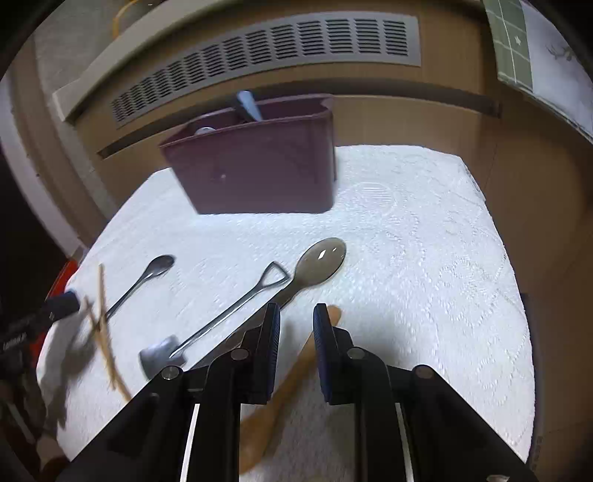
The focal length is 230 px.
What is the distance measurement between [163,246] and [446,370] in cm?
32.1

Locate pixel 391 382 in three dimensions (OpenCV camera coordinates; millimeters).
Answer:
(35, 47, 68)

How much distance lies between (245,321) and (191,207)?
0.664 ft

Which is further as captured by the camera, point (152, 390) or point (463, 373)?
point (463, 373)

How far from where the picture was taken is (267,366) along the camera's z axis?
0.076 metres

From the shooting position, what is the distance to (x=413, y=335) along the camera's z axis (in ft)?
0.474

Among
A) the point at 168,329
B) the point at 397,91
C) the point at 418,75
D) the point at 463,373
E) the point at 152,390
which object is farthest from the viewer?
the point at 397,91

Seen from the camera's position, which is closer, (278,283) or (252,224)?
(278,283)

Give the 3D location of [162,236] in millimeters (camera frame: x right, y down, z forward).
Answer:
(-178, -20, 270)

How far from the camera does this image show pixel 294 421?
0.122 metres

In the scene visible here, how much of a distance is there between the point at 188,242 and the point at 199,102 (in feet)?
0.814

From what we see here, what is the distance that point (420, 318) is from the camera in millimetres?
151

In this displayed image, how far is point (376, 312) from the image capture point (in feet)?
0.534

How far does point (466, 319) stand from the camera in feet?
0.455

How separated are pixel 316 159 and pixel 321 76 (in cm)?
16.5

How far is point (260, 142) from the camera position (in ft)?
0.607

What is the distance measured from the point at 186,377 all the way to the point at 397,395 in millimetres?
79

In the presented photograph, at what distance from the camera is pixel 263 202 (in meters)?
0.245

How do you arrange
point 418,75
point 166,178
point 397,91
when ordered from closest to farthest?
1. point 418,75
2. point 397,91
3. point 166,178

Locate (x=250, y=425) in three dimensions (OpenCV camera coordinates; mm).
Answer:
(-31, 120, 122)

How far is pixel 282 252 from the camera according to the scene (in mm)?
217

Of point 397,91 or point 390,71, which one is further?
point 397,91

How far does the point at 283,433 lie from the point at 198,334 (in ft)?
0.352
